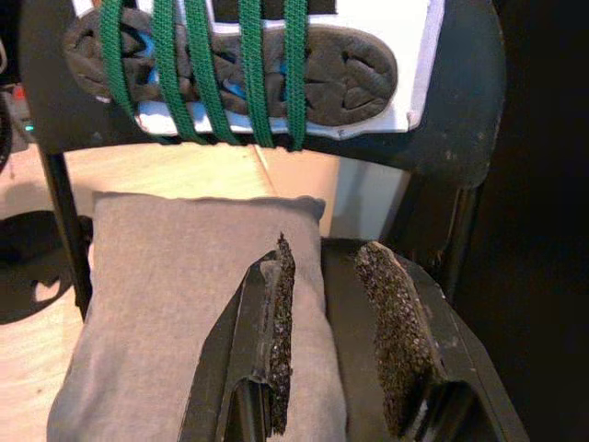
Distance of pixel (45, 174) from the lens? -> Around 0.372 meters
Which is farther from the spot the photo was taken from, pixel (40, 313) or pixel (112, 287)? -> Pixel (40, 313)
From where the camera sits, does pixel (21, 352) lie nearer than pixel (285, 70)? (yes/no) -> No
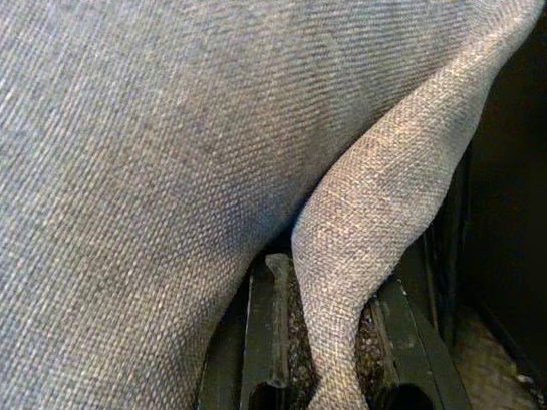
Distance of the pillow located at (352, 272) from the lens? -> Around 0.072 meters
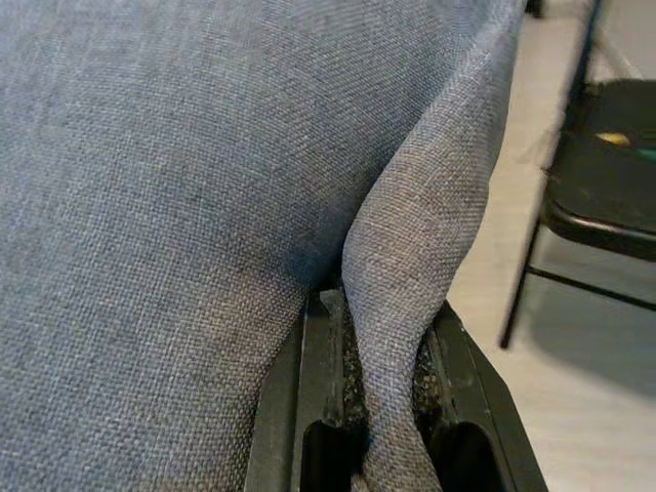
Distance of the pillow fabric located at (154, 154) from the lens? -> Around 0.080 meters
